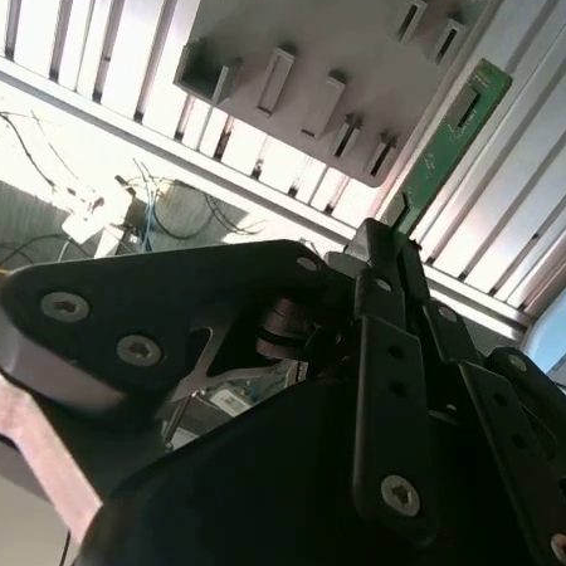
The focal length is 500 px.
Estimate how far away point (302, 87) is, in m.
0.435
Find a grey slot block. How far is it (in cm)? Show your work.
Position in the image: (323, 102)
Endpoints: (307, 135), (336, 77)
Span in pixels = sqrt((336 - 307)^2 + (135 - 77)^2) = 65 px
Real span ≈ 5.6 cm
Distance = focal length * real span / span in pixels = 500 * 5.6 / 65 = 43.1 cm
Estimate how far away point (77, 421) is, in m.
0.071
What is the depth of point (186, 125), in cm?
46.9
